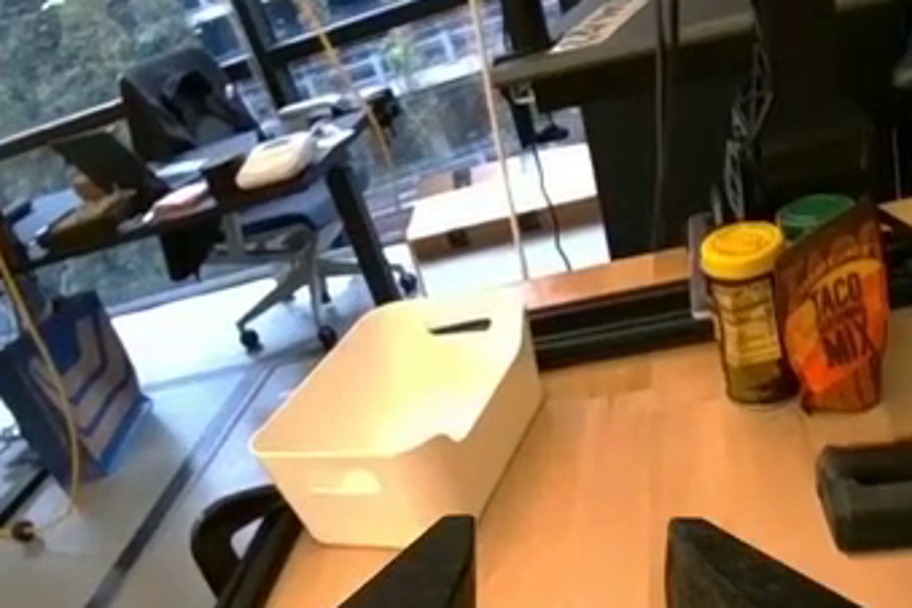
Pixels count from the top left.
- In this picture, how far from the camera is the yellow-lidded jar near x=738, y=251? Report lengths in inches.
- I'd say 20.1 inches.
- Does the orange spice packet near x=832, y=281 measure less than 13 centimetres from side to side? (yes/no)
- yes
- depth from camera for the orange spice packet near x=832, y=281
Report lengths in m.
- 0.492 metres.
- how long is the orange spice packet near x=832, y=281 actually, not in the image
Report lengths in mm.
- About 111 millimetres, I think.
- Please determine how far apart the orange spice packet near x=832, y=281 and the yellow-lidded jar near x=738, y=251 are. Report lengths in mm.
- approx 55 millimetres
